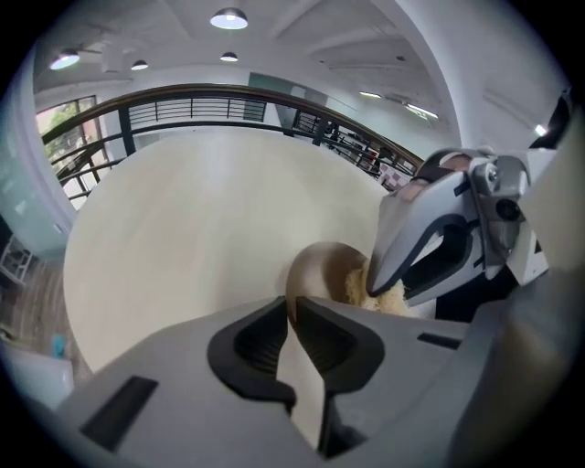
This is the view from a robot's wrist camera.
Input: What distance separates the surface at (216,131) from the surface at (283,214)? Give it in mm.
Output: approximately 601 mm
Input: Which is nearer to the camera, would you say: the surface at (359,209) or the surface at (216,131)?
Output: the surface at (359,209)
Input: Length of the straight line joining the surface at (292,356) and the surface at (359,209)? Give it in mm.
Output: approximately 341 mm
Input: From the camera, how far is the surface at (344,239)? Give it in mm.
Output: approximately 245 mm
